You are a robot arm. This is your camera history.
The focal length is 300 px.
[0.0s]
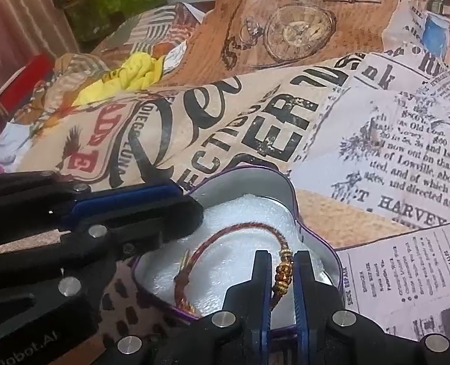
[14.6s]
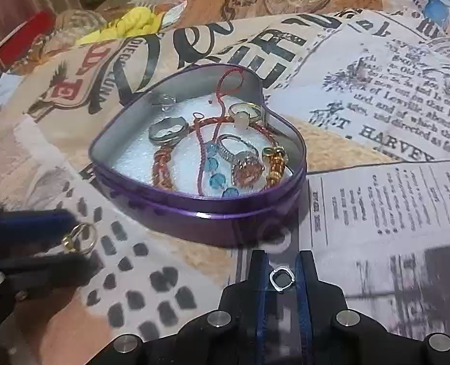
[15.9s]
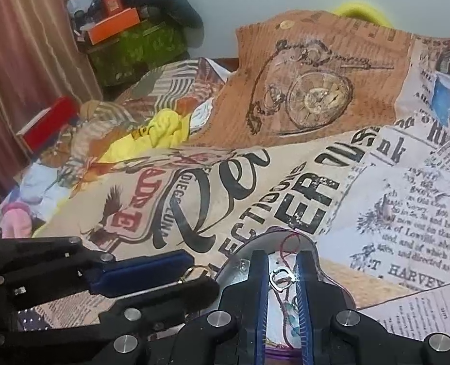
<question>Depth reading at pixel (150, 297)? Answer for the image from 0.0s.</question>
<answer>About 131 mm from the camera.</answer>
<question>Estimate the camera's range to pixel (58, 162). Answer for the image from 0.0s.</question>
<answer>317 mm or so.</answer>
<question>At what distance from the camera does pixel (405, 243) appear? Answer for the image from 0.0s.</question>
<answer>151 mm or so.</answer>
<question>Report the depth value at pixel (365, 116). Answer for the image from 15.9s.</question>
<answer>Looks like 427 mm.</answer>
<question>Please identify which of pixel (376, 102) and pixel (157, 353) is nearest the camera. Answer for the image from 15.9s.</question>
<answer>Pixel (157, 353) is in front.</answer>
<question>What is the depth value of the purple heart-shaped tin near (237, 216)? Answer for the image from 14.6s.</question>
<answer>121 mm from the camera.</answer>
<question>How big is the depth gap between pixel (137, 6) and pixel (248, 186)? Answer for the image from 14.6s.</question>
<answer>About 729 mm further away.</answer>
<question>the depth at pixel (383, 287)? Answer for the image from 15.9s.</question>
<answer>Around 193 mm.</answer>
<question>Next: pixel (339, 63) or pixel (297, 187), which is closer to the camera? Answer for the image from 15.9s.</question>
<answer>Pixel (297, 187), I think.</answer>
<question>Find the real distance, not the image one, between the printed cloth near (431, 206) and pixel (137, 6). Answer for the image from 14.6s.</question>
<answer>1031 mm or so.</answer>
